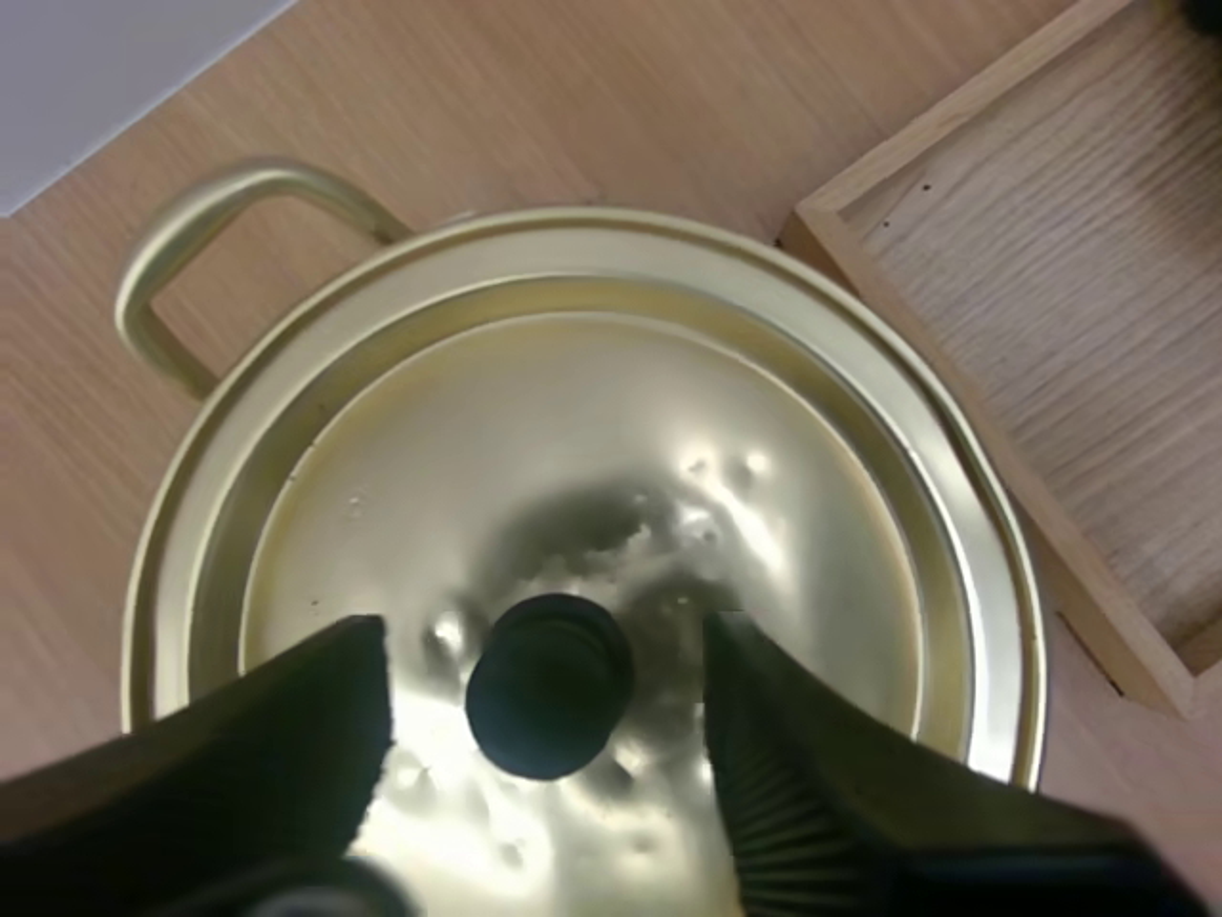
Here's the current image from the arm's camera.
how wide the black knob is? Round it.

2 centimetres

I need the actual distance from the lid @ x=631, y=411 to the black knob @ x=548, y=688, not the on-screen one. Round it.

6 centimetres

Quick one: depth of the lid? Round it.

14 centimetres

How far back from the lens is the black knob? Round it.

11 centimetres

